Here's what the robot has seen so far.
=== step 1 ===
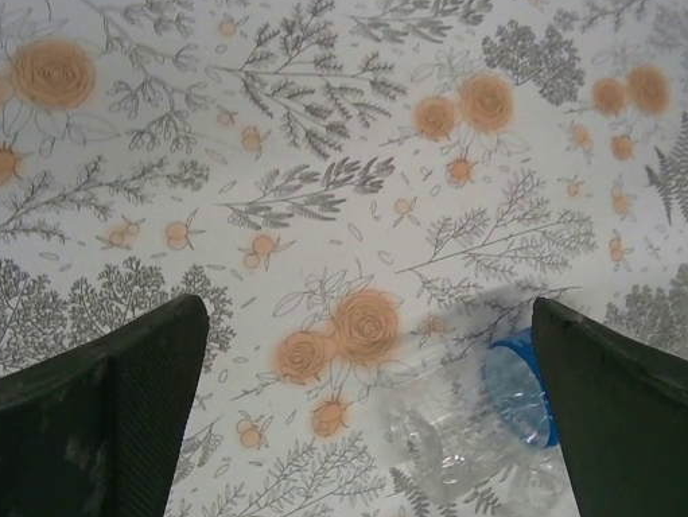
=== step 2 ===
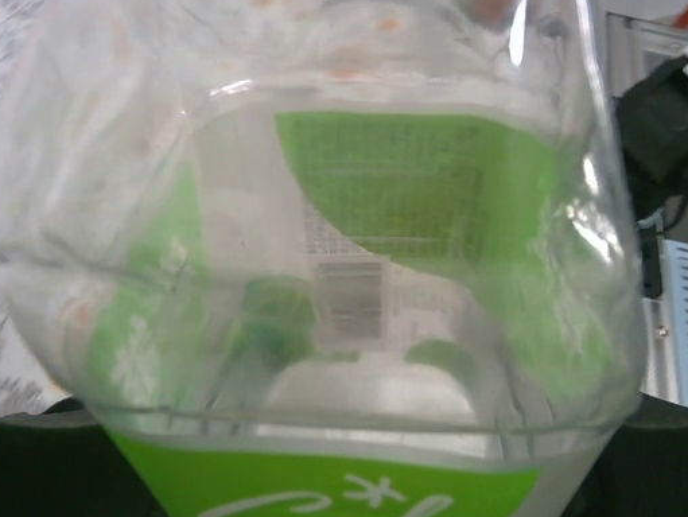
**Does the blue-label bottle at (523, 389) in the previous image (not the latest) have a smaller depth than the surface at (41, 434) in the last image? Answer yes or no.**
No

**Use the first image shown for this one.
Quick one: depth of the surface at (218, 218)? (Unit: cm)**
30.0

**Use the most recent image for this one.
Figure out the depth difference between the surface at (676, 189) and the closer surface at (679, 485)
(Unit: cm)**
37.7

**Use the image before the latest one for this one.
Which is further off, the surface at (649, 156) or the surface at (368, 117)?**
surface at (649, 156)

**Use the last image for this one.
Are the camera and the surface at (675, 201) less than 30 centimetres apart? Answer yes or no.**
No

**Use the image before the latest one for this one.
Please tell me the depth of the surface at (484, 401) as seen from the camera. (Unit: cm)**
33.8

